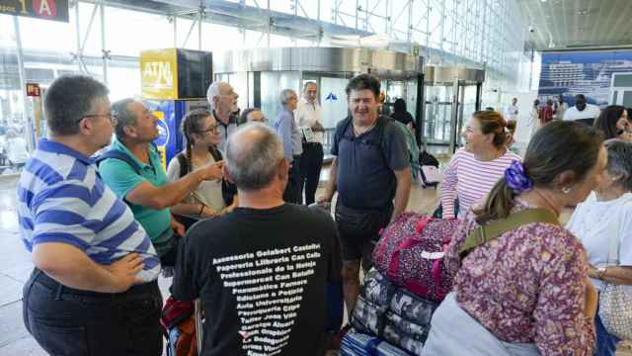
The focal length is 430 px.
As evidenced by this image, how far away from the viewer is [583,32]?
32844mm

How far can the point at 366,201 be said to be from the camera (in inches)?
103

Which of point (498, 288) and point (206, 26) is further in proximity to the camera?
point (206, 26)

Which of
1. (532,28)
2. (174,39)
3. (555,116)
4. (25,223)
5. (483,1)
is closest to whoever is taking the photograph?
(25,223)

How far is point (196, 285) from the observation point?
1288 millimetres

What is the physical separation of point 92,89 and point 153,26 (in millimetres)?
8238

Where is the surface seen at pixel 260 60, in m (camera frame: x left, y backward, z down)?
(1.19, -9.20, -2.49)

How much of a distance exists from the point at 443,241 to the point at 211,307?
907 millimetres

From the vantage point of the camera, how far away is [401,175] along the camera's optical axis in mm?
2529

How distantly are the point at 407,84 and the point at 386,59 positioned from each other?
7.52 feet

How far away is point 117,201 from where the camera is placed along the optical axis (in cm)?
153

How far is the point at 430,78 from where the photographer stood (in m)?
13.0

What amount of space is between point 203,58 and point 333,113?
6.20m

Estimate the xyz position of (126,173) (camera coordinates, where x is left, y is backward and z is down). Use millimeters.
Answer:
(864, -1979, -20)

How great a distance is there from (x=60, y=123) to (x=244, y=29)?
9410mm

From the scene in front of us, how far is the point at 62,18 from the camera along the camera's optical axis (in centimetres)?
588

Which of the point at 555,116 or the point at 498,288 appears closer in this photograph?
the point at 498,288

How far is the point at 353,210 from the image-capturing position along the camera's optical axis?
2.66 m

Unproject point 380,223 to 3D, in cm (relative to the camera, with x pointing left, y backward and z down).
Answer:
(-39, -262, 28)

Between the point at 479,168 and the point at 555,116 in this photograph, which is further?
the point at 555,116

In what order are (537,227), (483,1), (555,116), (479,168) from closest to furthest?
(537,227)
(479,168)
(555,116)
(483,1)

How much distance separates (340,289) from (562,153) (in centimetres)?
105

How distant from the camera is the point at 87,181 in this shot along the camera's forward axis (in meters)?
1.39
